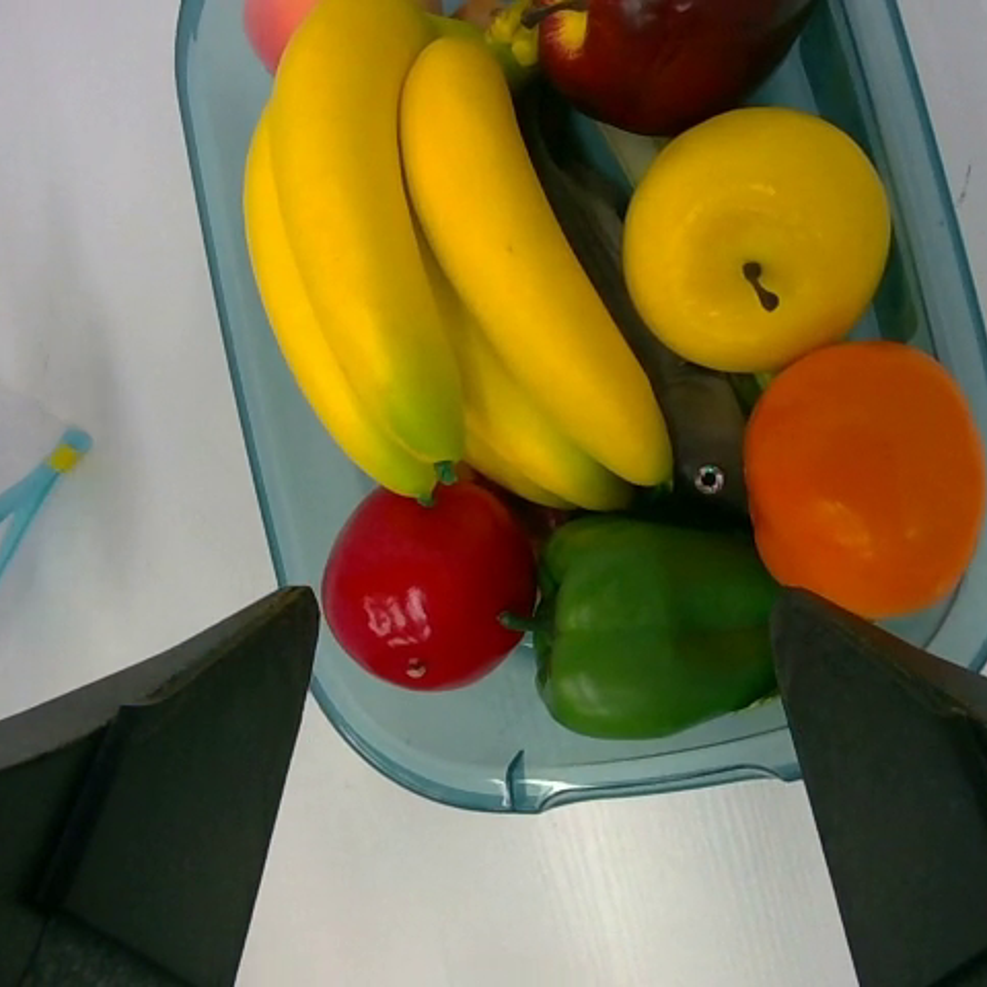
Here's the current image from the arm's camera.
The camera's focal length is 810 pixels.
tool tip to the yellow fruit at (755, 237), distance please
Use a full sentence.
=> Right now, the yellow fruit at (755, 237) is 133 mm from the gripper tips.
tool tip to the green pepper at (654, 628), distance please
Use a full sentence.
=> Right now, the green pepper at (654, 628) is 114 mm from the gripper tips.
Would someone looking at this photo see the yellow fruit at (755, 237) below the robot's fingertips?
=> No.
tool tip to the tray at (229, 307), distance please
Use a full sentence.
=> Right now, the tray at (229, 307) is 223 mm from the gripper tips.
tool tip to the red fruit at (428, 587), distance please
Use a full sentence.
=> Right now, the red fruit at (428, 587) is 124 mm from the gripper tips.
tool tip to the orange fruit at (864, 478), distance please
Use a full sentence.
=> Right now, the orange fruit at (864, 478) is 112 mm from the gripper tips.
